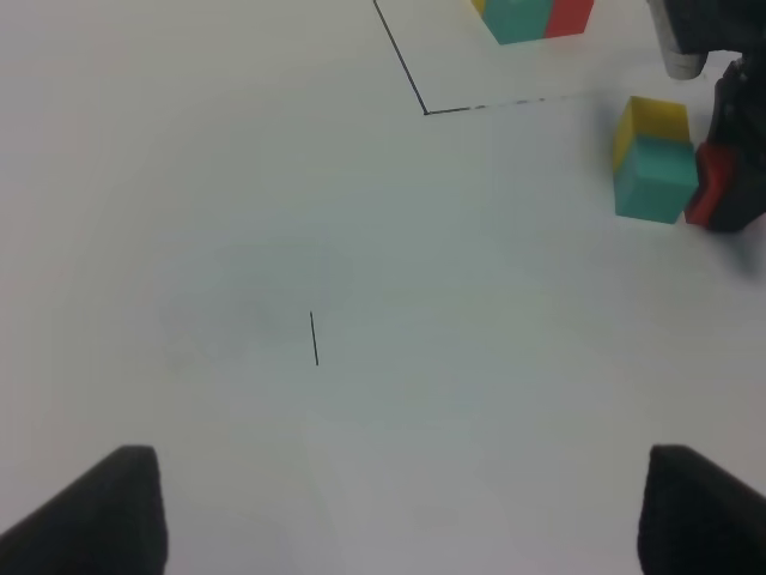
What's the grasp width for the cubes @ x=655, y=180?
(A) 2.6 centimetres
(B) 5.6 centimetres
(B) 5.6 centimetres

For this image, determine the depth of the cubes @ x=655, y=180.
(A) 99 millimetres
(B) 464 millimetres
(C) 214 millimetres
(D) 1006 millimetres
(B) 464 millimetres

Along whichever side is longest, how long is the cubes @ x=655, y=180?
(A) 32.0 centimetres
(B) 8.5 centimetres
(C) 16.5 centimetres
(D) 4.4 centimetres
(B) 8.5 centimetres

